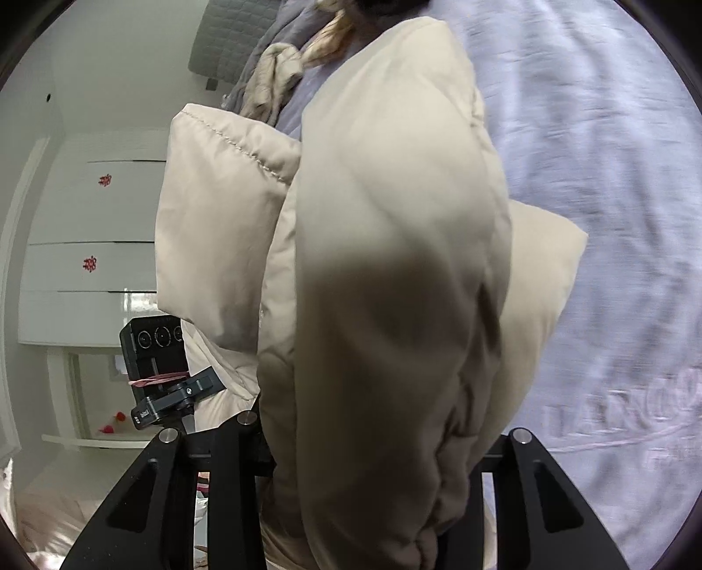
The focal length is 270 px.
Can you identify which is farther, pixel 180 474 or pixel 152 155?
pixel 152 155

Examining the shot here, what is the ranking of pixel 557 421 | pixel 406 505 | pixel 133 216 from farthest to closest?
1. pixel 133 216
2. pixel 557 421
3. pixel 406 505

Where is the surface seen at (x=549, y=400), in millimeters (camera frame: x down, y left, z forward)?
(62, -124, 120)

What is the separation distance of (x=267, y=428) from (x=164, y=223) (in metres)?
0.085

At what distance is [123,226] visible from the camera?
147.8cm

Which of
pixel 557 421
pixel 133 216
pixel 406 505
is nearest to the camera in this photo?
pixel 406 505

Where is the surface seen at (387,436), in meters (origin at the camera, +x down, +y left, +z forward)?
(0.029, -0.009, 0.052)

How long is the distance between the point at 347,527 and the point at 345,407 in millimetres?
33

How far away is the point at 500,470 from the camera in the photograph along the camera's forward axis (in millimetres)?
61

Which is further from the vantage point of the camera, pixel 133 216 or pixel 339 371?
pixel 133 216

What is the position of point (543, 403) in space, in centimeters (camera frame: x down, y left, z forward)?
(6.5, -12.1, 12.4)

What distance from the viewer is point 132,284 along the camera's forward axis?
1587 mm

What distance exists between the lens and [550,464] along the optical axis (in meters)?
0.046

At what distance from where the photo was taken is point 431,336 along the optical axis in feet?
0.181

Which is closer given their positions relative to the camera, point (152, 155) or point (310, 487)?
point (310, 487)

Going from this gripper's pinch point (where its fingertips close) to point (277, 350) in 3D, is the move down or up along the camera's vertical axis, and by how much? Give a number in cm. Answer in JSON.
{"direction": "up", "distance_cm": 2.3}

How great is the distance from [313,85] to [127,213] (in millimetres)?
1973

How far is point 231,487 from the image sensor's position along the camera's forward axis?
48 mm

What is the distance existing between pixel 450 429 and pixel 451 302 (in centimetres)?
3.0

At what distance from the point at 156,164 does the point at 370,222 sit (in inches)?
94.64

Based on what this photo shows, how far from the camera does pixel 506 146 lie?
0.467 feet

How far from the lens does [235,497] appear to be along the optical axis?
4.5cm

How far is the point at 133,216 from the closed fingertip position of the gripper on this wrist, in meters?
2.246

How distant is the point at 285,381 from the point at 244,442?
0.026 metres

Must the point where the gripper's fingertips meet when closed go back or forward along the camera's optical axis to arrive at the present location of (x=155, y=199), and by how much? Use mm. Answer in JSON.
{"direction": "forward", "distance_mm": 1467}

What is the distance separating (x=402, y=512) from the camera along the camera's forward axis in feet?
0.158

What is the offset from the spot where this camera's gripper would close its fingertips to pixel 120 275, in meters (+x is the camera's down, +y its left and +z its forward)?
(-0.217, 1.744, 1.401)
